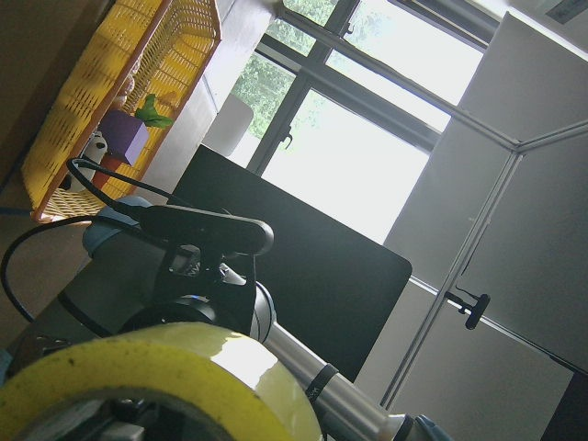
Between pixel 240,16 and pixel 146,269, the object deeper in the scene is pixel 240,16.
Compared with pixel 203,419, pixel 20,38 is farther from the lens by 30.3 cm.
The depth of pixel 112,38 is 52.9 cm.
